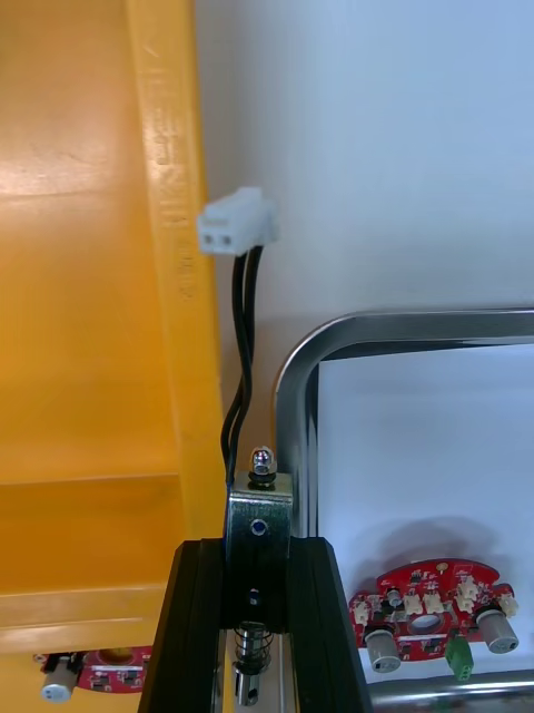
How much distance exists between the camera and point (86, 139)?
0.177m

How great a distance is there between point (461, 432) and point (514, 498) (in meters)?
0.053

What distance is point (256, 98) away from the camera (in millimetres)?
177

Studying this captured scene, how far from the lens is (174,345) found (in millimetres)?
134

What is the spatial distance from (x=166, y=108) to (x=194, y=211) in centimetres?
2.7

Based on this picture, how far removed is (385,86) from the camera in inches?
6.97

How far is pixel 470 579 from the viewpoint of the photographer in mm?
225

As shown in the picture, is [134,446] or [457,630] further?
[457,630]

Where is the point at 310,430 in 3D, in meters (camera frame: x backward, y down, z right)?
(-0.210, 0.041, 0.026)

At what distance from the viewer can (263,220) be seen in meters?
0.187

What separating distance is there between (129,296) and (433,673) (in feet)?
0.938

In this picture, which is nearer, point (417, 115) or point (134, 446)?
point (417, 115)

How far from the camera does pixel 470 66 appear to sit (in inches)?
6.93

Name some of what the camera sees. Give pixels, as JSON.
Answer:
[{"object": "black twin-wire cable", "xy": [245, 370]}]

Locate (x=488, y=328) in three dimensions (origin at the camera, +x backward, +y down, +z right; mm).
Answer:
(-173, -7, 93)

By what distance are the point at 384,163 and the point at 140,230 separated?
4.24 inches

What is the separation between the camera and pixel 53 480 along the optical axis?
0.218m

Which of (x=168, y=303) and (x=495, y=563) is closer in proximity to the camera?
(x=168, y=303)
